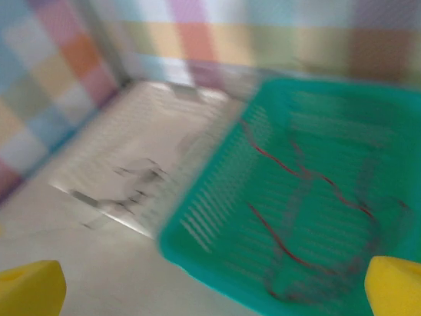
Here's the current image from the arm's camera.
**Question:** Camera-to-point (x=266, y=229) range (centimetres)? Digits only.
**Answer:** 44.2

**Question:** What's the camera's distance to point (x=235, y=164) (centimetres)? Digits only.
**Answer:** 46.5

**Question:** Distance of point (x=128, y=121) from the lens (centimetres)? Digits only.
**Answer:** 63.7

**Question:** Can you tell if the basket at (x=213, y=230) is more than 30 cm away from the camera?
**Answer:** Yes.

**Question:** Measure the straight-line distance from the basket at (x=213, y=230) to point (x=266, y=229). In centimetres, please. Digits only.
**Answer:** 7.9

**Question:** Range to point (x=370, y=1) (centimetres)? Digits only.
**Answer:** 41.7

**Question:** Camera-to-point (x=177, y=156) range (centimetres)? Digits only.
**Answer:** 59.4

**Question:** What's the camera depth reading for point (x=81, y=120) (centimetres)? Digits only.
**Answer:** 81.5

